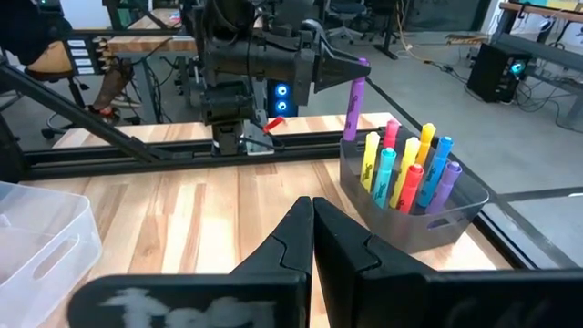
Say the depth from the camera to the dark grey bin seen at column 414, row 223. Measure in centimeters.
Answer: 35.1cm.
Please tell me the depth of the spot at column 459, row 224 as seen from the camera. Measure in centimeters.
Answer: 38.4cm.
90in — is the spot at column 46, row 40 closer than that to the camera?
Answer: Yep.
